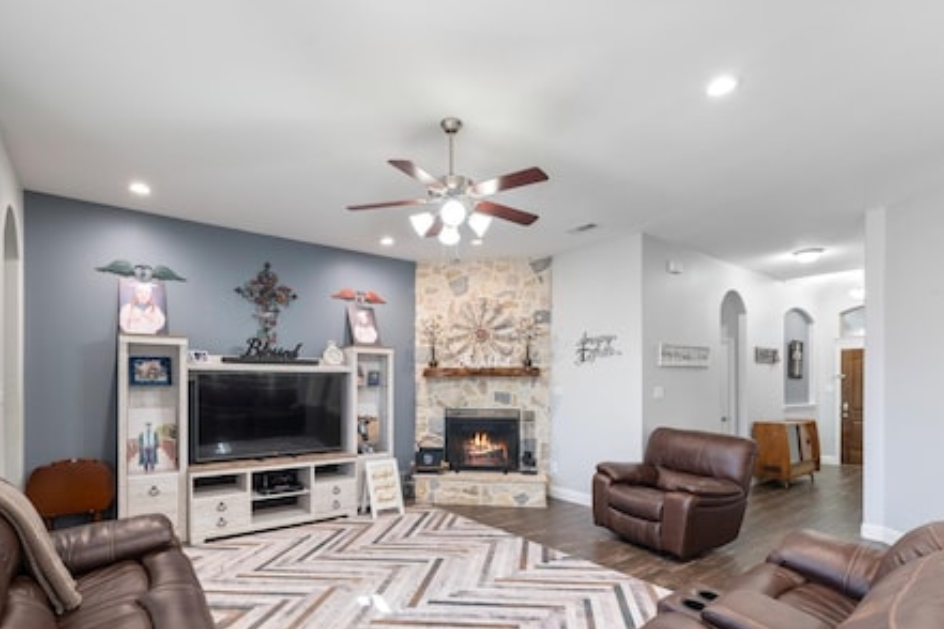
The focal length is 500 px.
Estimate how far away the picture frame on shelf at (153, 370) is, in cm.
393.2
